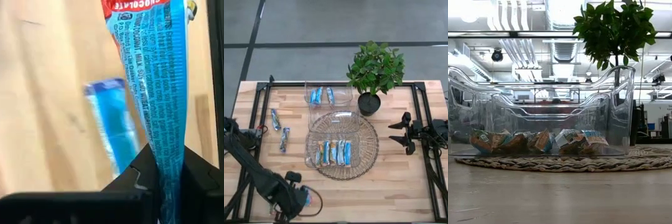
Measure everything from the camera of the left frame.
What distance is the blue-wrapped granola bar @ x=154, y=74 from the camera at, in millimetres? Roughly is fine.
Answer: 73
Check: the point at x=129, y=18 nearer than 200 mm to camera? True or false?
Answer: True
For my depth test, please say which of the point at x=10, y=44 and the point at x=133, y=45 is the farther object.
Answer: point at x=10, y=44
How much distance separates the camera from the point at x=130, y=145, in millimetres? Roughly is fine.
Answer: 191
